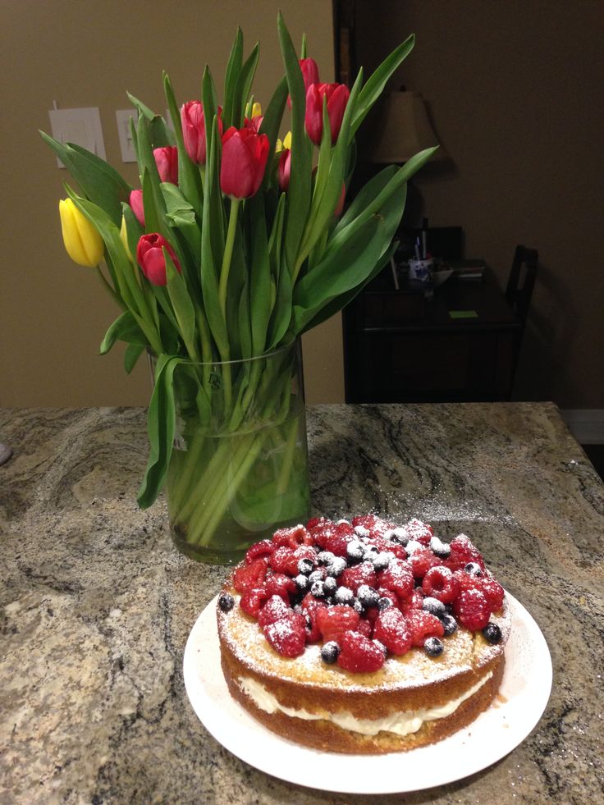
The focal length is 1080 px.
1. the glass vase how wide
Measure in cm. Just the number.
12.7
2. The length of the glass vase is what? Measure in cm. Just the number.
19.8
3. What's the span of the white plate along its longest direction? Measure in cm. Just the number.
25.7
